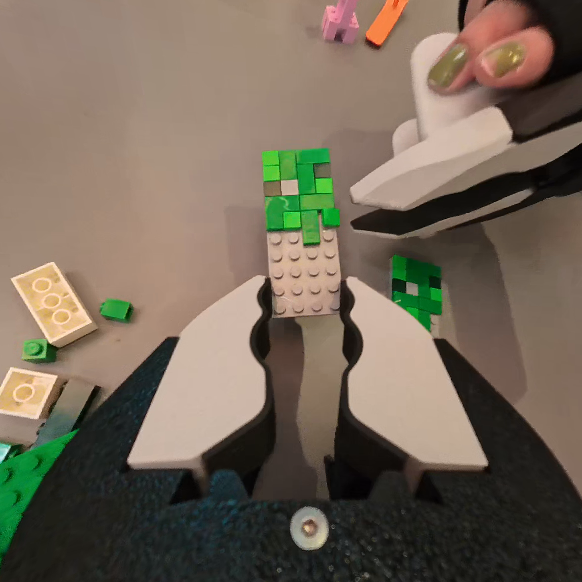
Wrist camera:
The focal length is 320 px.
Judging by eye, pixel <263, 292> is twelve centimetres from the camera.
Pixel <294, 161> sits sixteen centimetres from the camera.
The z-distance from the camera to the grey studded plate seen at <306, 272> is fifteen centimetres.
